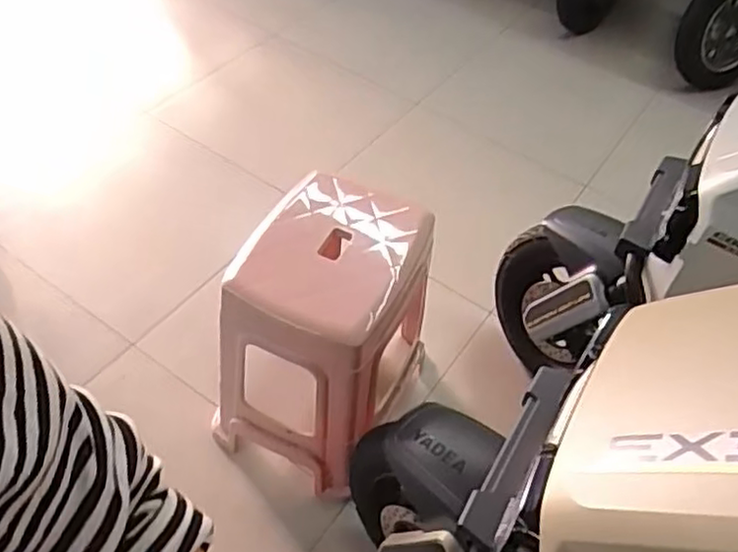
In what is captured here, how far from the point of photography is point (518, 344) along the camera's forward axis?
1.55 m

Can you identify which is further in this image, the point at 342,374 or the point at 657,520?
the point at 342,374

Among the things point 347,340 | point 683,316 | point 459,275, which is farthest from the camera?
point 459,275

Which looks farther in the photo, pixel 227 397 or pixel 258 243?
pixel 227 397

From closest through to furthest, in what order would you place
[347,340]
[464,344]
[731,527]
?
[731,527]
[347,340]
[464,344]

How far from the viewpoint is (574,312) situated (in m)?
1.30

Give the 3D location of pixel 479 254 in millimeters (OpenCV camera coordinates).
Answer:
(343, -66, 2119)

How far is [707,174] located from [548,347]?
0.54 metres

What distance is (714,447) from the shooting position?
0.54 meters

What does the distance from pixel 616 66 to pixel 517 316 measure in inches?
58.44

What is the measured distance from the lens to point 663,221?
3.321ft

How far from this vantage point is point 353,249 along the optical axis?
3.684ft

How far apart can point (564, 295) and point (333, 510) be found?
609mm

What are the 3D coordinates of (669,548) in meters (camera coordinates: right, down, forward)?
(0.226, 0.205, 0.511)

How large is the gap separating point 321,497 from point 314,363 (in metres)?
0.39

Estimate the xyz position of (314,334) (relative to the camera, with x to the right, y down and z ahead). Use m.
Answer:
(-0.082, 0.088, 1.021)

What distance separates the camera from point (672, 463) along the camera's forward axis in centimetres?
55.1

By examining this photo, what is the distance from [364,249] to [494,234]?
41.57 inches

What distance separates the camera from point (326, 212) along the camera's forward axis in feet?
3.88

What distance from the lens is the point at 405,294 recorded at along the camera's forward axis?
1.13 m

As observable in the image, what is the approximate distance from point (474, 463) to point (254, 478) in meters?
0.55

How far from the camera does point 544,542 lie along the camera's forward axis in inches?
23.78

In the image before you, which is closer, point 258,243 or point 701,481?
point 701,481
